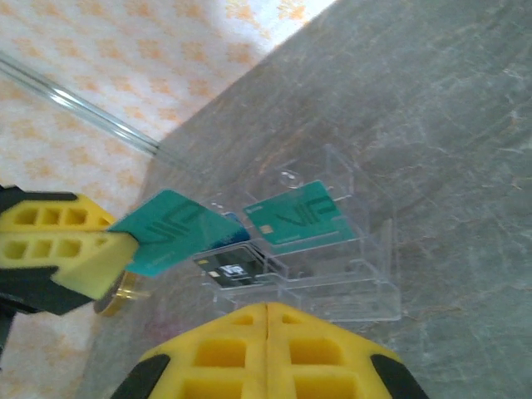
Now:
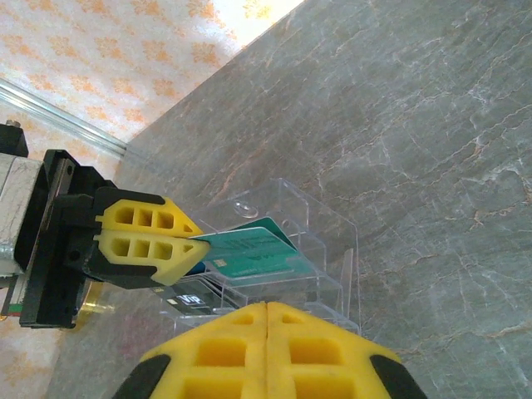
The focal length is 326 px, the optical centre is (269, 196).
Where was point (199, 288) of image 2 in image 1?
[243, 256]
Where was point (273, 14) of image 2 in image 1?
[306, 14]
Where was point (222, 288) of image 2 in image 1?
[265, 257]
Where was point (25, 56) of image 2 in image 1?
[73, 59]
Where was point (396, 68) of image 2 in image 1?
[431, 55]
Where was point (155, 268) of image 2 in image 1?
moved
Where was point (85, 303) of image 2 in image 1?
[121, 289]
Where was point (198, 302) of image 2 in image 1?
[240, 272]
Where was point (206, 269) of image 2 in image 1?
[251, 237]
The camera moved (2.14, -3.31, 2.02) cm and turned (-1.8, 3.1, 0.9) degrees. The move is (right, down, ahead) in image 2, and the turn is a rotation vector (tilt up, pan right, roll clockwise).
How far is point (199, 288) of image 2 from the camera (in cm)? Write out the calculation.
Same point in image 1: (243, 256)
Lens distortion: small
Corrected for the turn = (243, 256) rotated by (1.8, -3.1, -0.9) degrees = (226, 246)
Disparity in y = 246 - 288 = -42 px
Pixels from centre = 246 - 196 = 50 px
Depth = (focal length * move down - pixels from centre * move ahead) / disparity = (326 * (-3.31) - 50 * 2.02) / (-42) = (-1079.06 - 101) / (-42) = -1180.06 / (-42) = 28.1 cm
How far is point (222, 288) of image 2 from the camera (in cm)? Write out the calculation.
Same point in image 1: (265, 257)
Lens distortion: small
Corrected for the turn = (265, 257) rotated by (1.8, -3.1, -0.9) degrees = (248, 247)
Disparity in y = 247 - 288 = -41 px
Pixels from centre = 247 - 196 = 51 px
Depth = (focal length * move down - pixels from centre * move ahead) / disparity = (326 * (-3.31) - 51 * 2.02) / (-41) = (-1079.06 - 103.02) / (-41) = -1182.08 / (-41) = 28.8 cm
